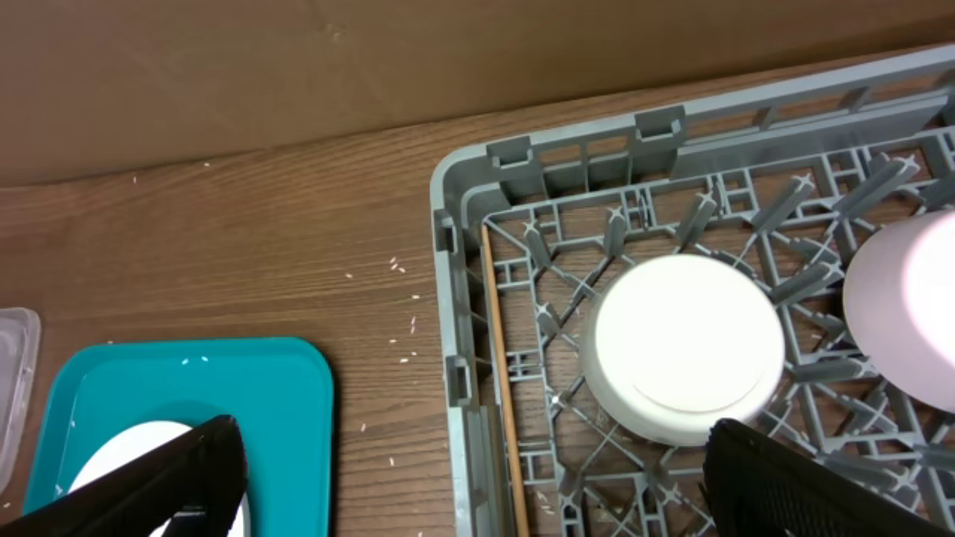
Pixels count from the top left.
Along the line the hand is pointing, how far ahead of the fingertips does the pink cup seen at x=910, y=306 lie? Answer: 14.5 cm.
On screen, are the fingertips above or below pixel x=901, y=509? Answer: Above.
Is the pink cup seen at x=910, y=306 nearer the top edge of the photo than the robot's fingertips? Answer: Yes.
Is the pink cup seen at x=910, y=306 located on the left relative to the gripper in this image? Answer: no
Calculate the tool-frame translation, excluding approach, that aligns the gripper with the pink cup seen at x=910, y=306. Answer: 22.4 cm right, 5.0 cm down.
